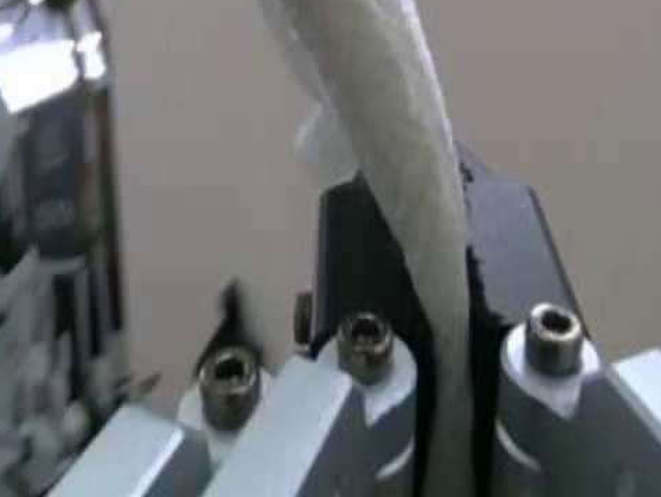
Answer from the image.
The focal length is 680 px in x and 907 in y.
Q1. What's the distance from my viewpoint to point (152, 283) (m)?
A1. ~2.34 m

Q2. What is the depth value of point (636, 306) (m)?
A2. ~1.24 m

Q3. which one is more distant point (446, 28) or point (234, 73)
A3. point (234, 73)

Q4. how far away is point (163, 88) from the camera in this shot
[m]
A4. ~2.17 m

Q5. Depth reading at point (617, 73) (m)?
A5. ~1.20 m

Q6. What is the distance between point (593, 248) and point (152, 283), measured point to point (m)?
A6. ~1.53 m

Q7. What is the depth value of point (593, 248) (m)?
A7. ~1.28 m

